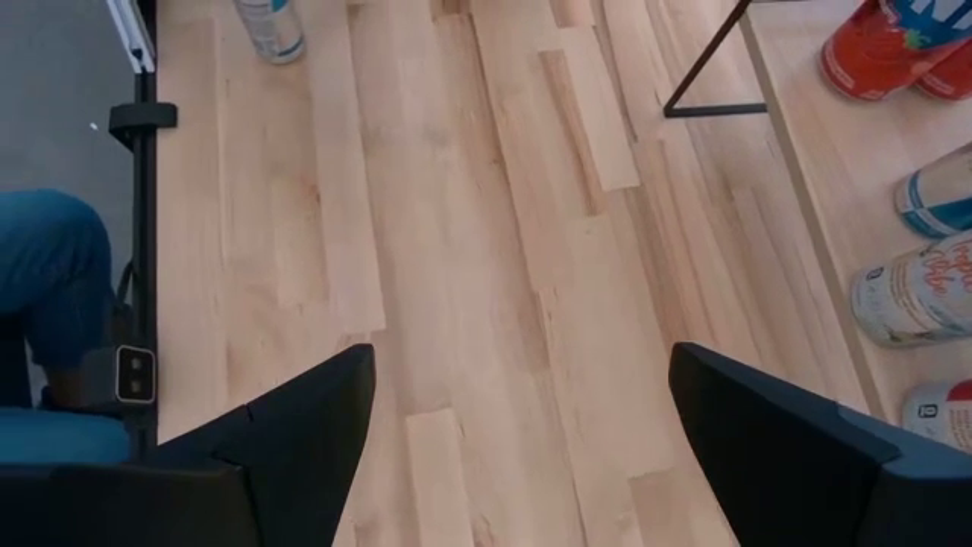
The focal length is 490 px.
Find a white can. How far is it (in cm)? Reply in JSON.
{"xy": [936, 415], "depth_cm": 27.9}
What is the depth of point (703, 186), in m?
0.508
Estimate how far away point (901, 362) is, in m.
0.315
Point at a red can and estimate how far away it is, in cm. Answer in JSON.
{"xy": [946, 82], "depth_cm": 36.3}
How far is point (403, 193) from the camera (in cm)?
47.9
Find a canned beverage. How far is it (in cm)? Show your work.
Position in the image: (908, 294)
Edges: (908, 254), (925, 344)
Size in the image = sqrt((925 - 908)^2 + (344 - 254)^2) = 92 px
Physical size: about 5.5 cm
Depth = focal length * physical size / size in the image = 490 * 5.5 / 92 = 29.3 cm
